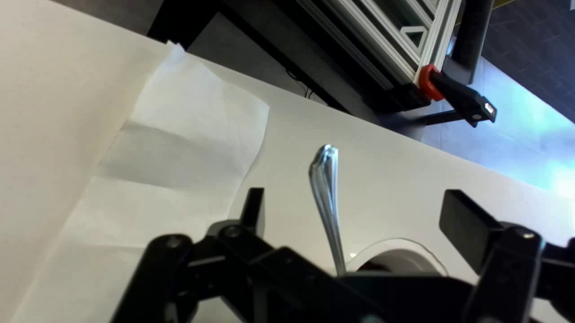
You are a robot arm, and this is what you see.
Query: Does this frame include the spoon handle?
Result: yes
